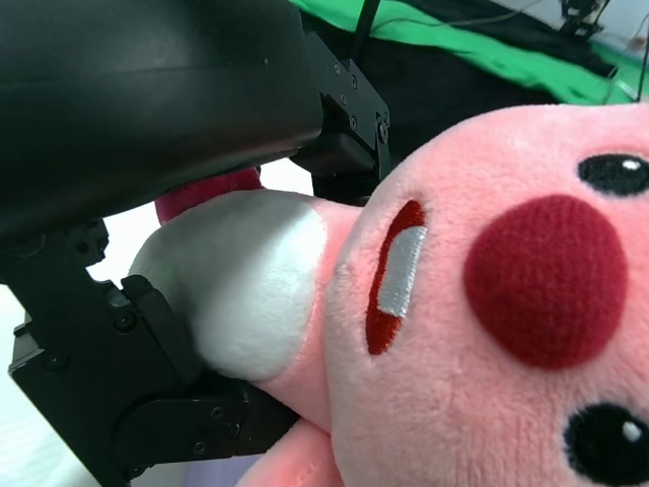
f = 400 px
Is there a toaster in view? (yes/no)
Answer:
no
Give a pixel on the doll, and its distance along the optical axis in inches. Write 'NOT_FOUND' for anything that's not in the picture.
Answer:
(x=487, y=335), 2.6in
